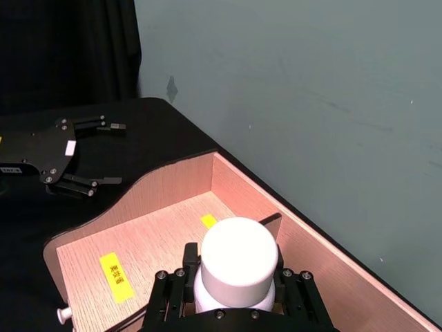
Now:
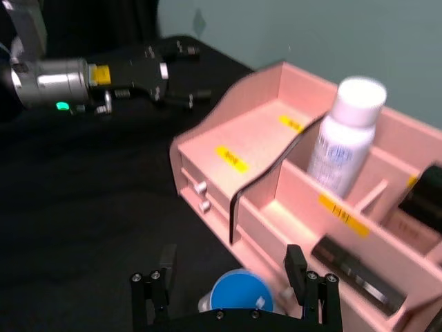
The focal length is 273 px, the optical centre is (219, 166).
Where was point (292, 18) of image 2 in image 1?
[252, 98]
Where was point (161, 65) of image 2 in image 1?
[70, 142]
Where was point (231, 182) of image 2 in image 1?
[99, 316]
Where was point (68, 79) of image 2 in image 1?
out of view
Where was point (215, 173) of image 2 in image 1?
[83, 298]
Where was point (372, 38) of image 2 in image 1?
[327, 132]
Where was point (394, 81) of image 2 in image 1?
[351, 182]
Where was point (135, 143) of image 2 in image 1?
[48, 220]
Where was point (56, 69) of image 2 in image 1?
out of view
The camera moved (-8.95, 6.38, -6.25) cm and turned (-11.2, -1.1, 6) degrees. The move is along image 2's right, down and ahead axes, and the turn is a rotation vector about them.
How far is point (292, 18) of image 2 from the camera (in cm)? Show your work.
Match in image 1: (252, 98)
Lens distortion: small
With the camera's turn undone = (252, 98) rotated by (11.2, 1.1, -6) degrees = (249, 34)
Disparity in x = 249 - 292 = -43 px
Pixels from centre = 249 - 219 = 30 px
Depth = (focal length * move right - pixels from centre * move ahead) / disparity = (273 * (-8.95) - 30 * (-6.25)) / (-43) = (-2443.35 - (-187.5)) / (-43) = -2255.85 / (-43) = 52.5 cm
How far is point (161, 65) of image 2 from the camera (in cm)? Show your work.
Match in image 1: (70, 142)
Lens distortion: small
With the camera's turn undone = (70, 142) rotated by (11.2, 1.1, -6) degrees = (68, 103)
Disparity in x = 68 - 161 = -93 px
Pixels from centre = 68 - 219 = -151 px
Depth = (focal length * move right - pixels from centre * move ahead) / disparity = (273 * (-8.95) - (-151) * (-6.25)) / (-93) = (-2443.35 - 943.75) / (-93) = -3387.1 / (-93) = 36.4 cm
